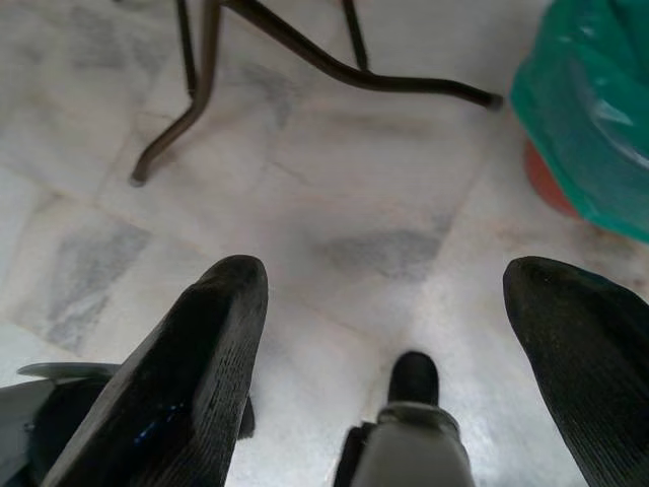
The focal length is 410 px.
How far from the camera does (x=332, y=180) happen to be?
0.684 m

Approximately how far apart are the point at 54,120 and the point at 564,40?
2.998 feet

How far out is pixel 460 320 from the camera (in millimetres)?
609

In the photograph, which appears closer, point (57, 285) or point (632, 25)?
point (632, 25)

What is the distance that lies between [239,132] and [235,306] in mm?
716

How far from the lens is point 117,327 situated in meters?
0.711

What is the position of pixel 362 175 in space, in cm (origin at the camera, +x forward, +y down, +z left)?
(67.6, -10.8, -6.1)

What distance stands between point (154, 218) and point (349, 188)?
0.359 metres

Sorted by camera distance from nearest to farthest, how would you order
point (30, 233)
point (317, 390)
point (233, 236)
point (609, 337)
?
point (609, 337) < point (317, 390) < point (233, 236) < point (30, 233)

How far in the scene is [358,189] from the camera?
67.3 cm

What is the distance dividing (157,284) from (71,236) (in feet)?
0.708

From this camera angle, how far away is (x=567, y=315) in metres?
0.074

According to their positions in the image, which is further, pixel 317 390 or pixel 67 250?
pixel 67 250

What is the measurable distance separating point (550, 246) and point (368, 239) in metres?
0.270

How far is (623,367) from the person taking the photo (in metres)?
0.060

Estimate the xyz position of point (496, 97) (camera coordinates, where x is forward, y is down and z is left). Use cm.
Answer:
(65.0, -22.8, -27.2)

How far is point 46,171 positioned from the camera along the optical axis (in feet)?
2.709

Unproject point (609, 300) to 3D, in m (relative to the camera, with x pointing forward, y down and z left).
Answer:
(0.068, 0.010, -0.047)

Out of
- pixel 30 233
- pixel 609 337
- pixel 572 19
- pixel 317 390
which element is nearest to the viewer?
pixel 609 337

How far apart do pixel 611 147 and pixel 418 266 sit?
0.317m

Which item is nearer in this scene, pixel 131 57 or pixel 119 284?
pixel 119 284

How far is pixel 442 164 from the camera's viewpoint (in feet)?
2.154

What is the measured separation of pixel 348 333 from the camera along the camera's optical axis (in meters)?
0.633
